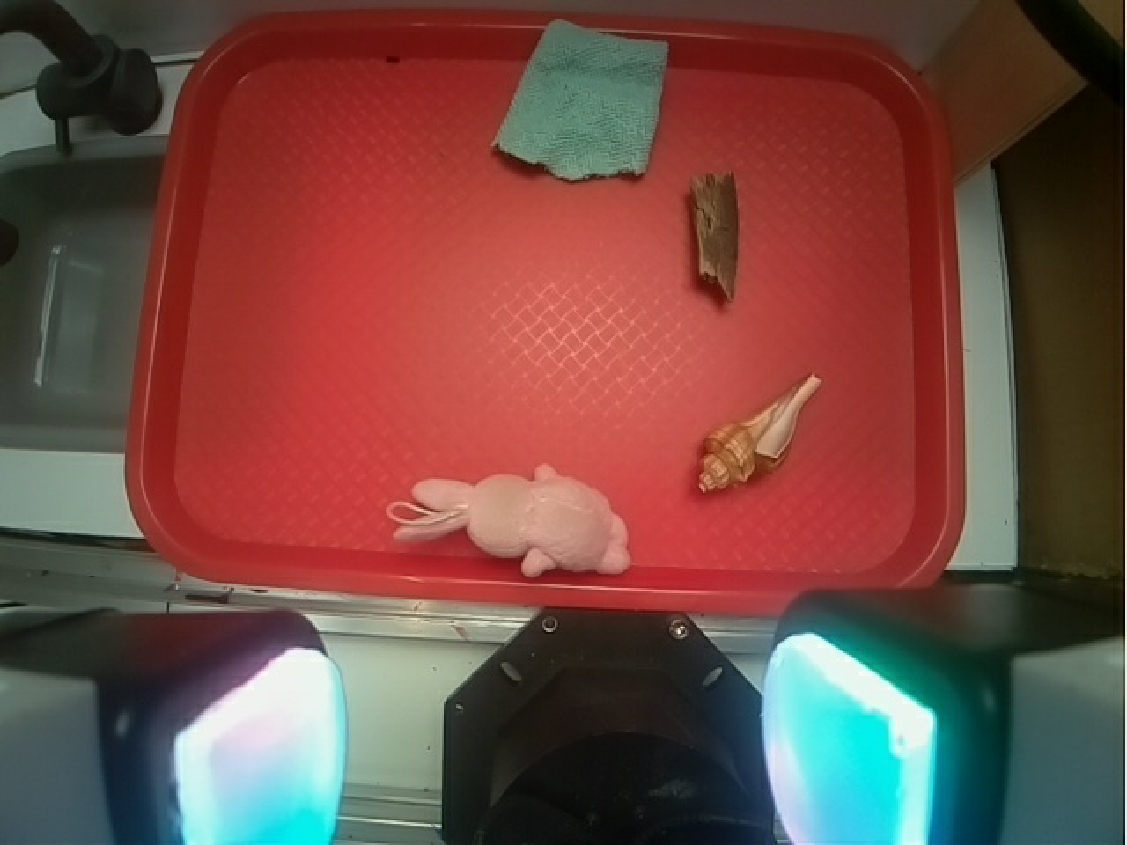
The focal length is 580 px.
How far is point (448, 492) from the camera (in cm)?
27.5
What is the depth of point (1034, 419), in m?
0.293
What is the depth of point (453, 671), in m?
0.287
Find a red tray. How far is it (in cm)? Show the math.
Location: (353, 264)
Edges: (148, 287), (959, 331)
Apparent size = sqrt((959 - 148)^2 + (331 - 287)^2) = 812 px
Physical size: about 41.9 cm
Distance from the camera = focal length * physical size / apparent size = 580 * 41.9 / 812 = 29.9 cm
